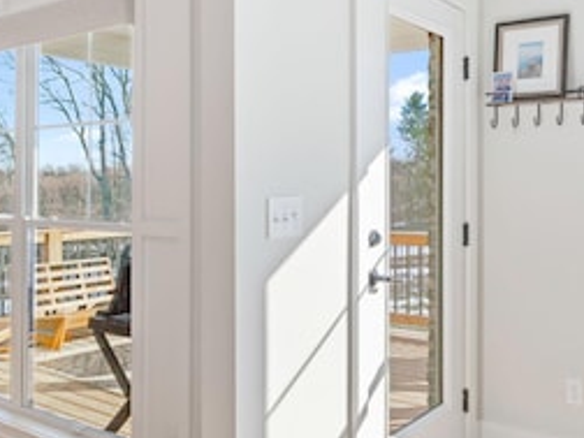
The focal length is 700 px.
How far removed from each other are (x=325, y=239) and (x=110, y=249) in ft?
3.43

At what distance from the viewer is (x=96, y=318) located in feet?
9.48

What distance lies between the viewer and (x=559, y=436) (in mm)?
3128

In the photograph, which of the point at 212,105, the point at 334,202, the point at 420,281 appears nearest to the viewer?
the point at 212,105

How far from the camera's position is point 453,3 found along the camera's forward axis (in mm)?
2940

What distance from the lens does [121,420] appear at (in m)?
2.86

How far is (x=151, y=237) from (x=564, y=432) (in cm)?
195

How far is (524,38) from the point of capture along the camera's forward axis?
3.07m

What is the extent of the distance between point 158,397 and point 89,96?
125cm

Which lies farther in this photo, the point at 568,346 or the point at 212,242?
the point at 568,346

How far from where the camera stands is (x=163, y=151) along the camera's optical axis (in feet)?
8.10

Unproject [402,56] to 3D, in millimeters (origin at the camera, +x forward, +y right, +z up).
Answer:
(2667, 421, 630)

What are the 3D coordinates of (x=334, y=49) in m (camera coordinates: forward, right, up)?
(2.25, 0.14, 0.56)

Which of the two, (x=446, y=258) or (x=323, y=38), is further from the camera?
(x=446, y=258)

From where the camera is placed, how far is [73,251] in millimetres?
2979

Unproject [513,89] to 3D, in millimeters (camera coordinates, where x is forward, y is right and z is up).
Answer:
(3101, 975, 582)

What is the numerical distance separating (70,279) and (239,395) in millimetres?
1383

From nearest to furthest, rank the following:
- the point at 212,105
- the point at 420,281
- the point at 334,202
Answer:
the point at 212,105 < the point at 334,202 < the point at 420,281

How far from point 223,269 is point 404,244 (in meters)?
1.04

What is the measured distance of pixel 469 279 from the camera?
3.17 meters

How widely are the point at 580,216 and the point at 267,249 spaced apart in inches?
64.3

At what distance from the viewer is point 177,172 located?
243cm

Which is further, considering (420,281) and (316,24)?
(420,281)
